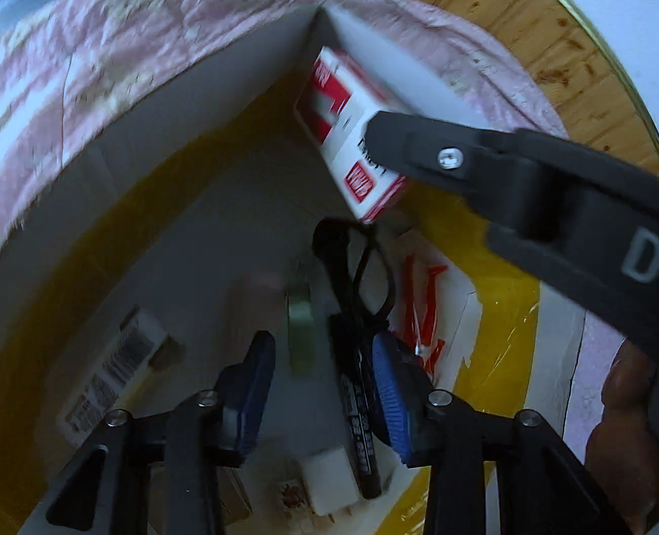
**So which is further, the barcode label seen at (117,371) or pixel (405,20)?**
Pixel (405,20).

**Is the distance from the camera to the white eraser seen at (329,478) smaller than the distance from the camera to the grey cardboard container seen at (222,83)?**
Nope.

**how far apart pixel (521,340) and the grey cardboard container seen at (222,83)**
Approx. 22.2 cm.

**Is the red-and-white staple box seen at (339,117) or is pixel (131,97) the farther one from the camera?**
Pixel (131,97).

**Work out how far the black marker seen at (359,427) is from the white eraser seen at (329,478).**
Approx. 3.9 cm.

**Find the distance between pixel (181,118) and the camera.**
Approx. 9.2 cm.

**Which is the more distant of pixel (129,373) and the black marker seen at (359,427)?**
The black marker seen at (359,427).

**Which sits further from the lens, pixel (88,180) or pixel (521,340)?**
Pixel (521,340).

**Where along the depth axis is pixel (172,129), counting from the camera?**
Approx. 9.3 cm.

